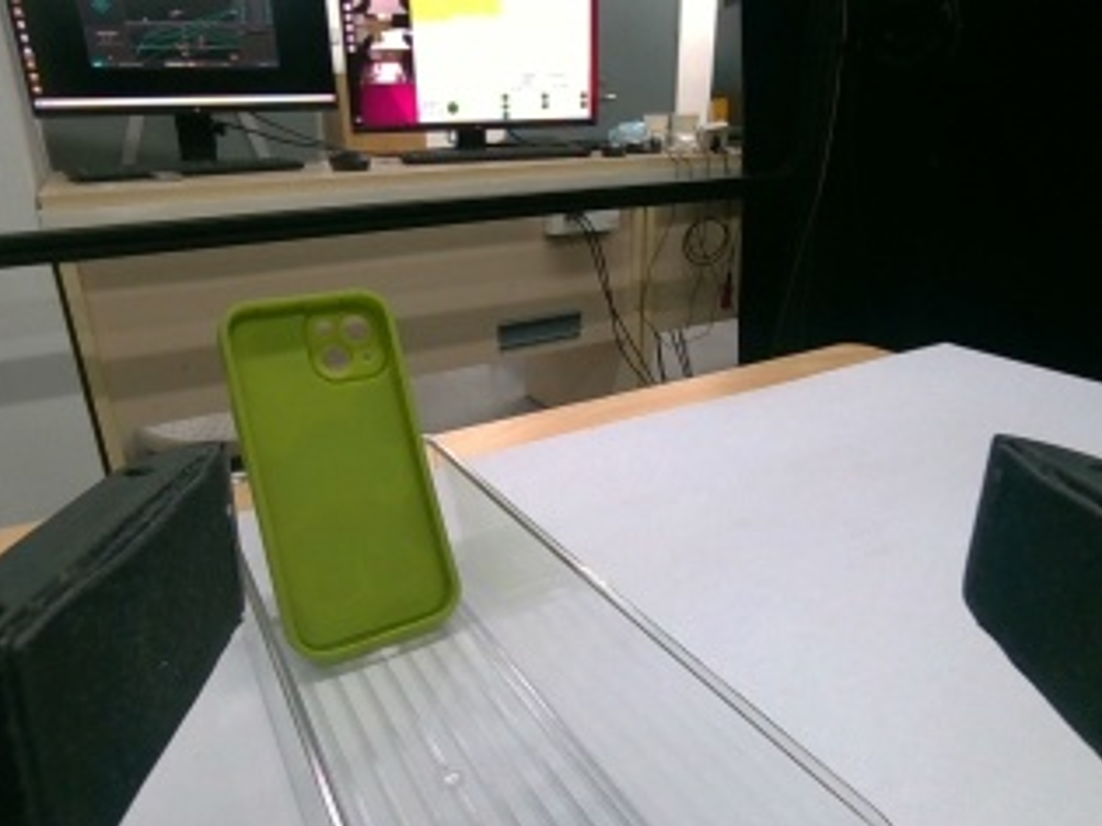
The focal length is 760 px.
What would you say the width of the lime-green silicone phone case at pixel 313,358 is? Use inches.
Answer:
I'd put it at 2.9 inches.
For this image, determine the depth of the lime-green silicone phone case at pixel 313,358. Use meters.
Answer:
0.338 meters from the camera.
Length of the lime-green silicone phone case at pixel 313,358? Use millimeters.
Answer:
It's 155 millimeters long.
